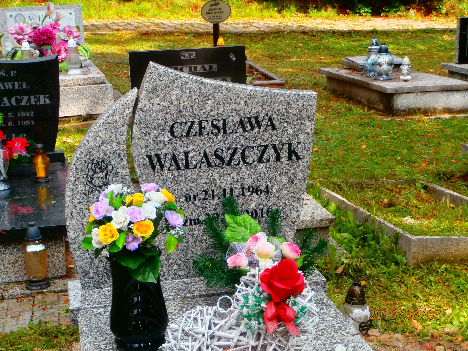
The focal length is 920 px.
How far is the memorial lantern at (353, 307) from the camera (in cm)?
310.0
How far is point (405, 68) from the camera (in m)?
7.306
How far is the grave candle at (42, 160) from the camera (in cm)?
478.2
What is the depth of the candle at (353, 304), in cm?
310.0
